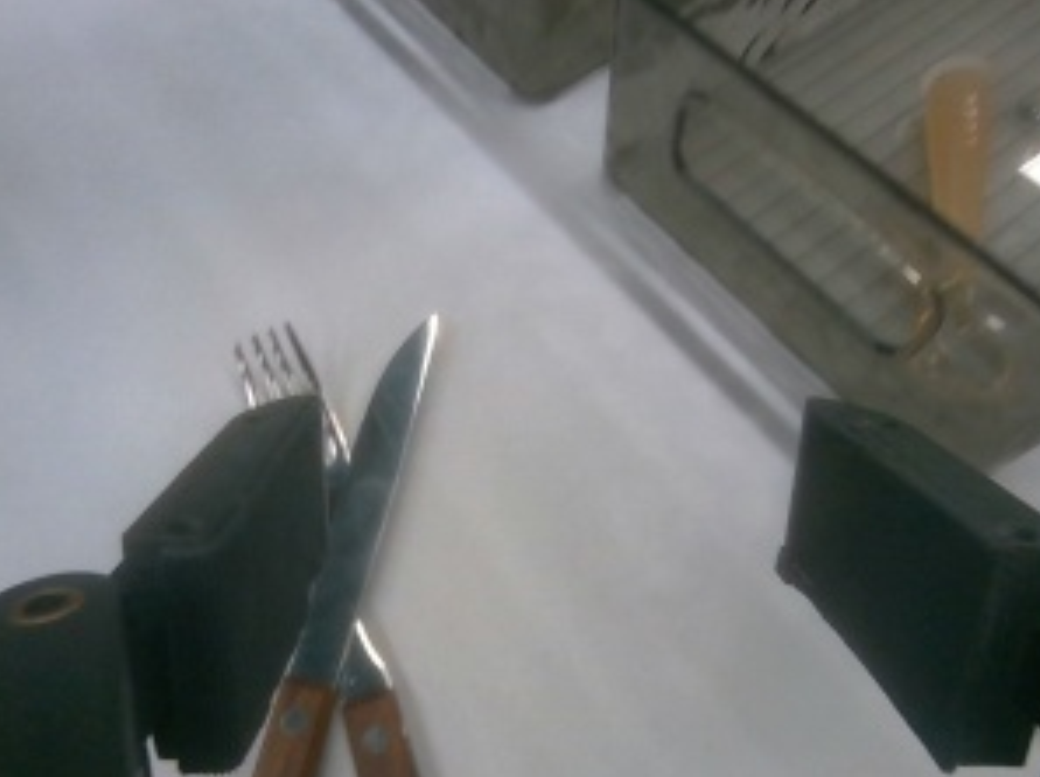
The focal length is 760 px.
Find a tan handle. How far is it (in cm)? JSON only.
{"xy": [372, 715], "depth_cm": 18.5}
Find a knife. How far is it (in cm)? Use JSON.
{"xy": [292, 747], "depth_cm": 18.1}
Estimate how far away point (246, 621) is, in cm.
7.2
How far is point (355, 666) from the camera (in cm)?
19.4
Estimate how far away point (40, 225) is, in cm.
26.8
